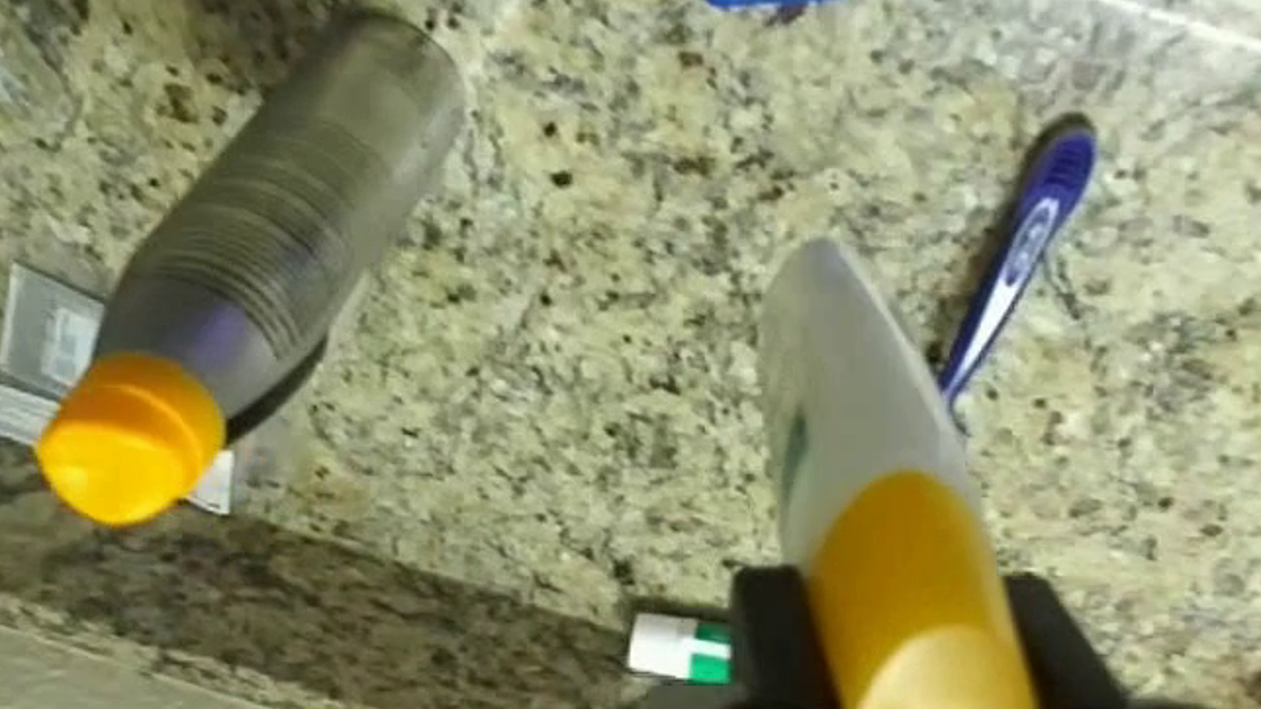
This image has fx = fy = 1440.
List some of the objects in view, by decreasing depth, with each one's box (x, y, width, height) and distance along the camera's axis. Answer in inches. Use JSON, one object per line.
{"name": "white green tube", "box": [627, 613, 103, 72], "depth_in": 22.5}
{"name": "blue toothbrush", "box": [938, 116, 159, 293], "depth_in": 16.8}

